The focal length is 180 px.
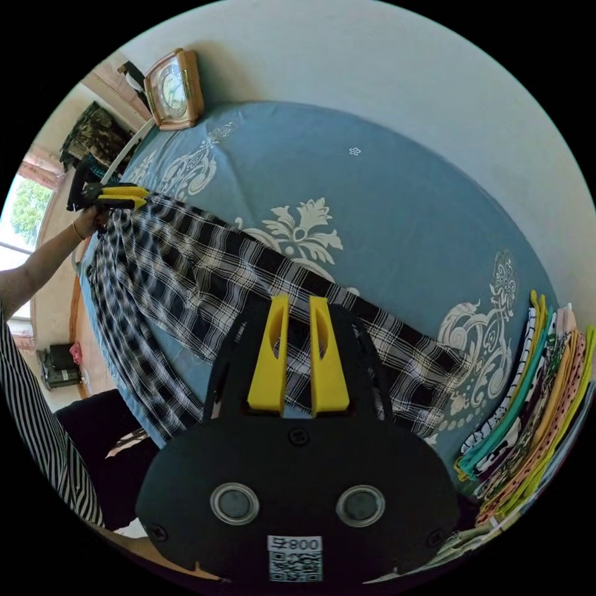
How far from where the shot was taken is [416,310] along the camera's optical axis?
20.8cm

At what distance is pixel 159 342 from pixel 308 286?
1.031 feet

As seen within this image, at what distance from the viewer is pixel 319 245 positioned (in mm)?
237

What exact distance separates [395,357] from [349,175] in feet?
0.937

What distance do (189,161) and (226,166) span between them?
0.519 feet

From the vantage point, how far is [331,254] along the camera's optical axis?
9.18 inches

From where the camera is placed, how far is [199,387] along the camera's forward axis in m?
0.262

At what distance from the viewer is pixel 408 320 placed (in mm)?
210

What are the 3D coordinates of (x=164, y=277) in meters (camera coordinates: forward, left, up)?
(0.286, 0.261, 0.054)

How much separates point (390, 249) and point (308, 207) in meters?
0.136

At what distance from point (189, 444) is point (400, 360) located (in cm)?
24.3

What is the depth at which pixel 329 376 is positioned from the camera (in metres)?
0.070

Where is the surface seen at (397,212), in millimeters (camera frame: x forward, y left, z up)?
(216, -153, 138)

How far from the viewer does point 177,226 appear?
28.9 cm

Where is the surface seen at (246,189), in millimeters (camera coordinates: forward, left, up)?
(263, 88, 204)

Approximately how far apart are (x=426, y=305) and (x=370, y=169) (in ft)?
0.765

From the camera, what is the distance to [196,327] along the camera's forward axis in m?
0.265

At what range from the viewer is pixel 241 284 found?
248 millimetres
